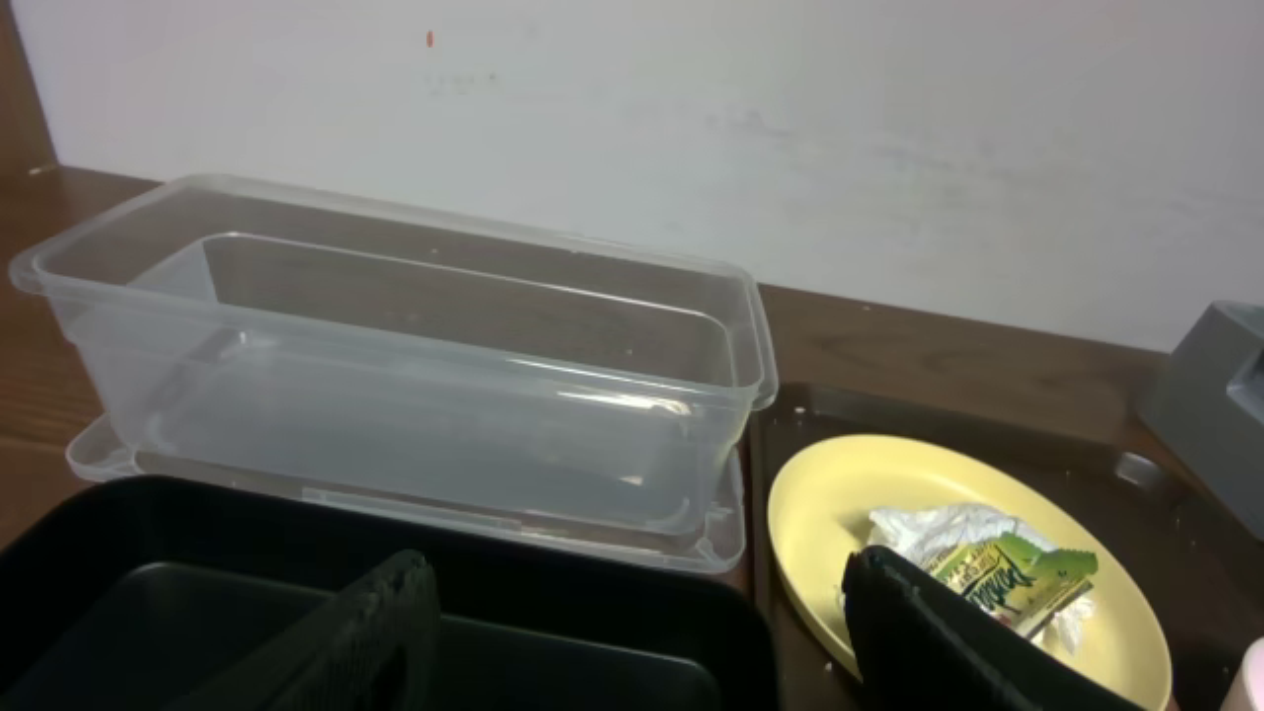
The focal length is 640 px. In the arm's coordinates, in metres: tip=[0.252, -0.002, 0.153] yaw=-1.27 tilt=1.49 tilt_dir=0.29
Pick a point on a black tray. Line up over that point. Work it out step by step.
Black tray: at (168, 569)
Spot straight below the gripper: below the picture
Gap right in the picture: about -0.166 m
Gap up in the picture: about 0.114 m
Picture right, in the arm's axes = (cos(yaw), sin(yaw)) = (cos(-1.27), sin(-1.27)) = (0.296, -0.955)
Picture up, in the arm's axes = (-sin(yaw), cos(yaw)) = (0.955, 0.296)
Move = gap right * picture right + gap up * picture up = -0.166 * (0.296, -0.955) + 0.114 * (0.955, 0.296) = (0.060, 0.192) m
Goal = tip + move = (0.252, -0.002) + (0.060, 0.192) = (0.312, 0.190) m
Distance to move = sqrt(0.060^2 + 0.192^2) = 0.201 m
Already lined up (within 0.02 m)? 0.201 >= 0.02, so no
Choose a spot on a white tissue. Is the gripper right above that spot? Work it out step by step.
White tissue: at (915, 532)
Spot straight below the gripper: below the picture
Gap right in the picture: about 0.171 m
Gap up in the picture: about 0.171 m
Picture right, in the arm's axes = (cos(yaw), sin(yaw)) = (cos(-1.27), sin(-1.27)) = (0.296, -0.955)
Picture up, in the arm's axes = (-sin(yaw), cos(yaw)) = (0.955, 0.296)
Move = gap right * picture right + gap up * picture up = 0.171 * (0.296, -0.955) + 0.171 * (0.955, 0.296) = (0.214, -0.113) m
Goal = tip + move = (0.252, -0.002) + (0.214, -0.113) = (0.466, -0.115) m
Distance to move = sqrt(0.214^2 + (-0.113)^2) = 0.242 m
Lined up (within 0.02 m)? 0.242 >= 0.02, so no
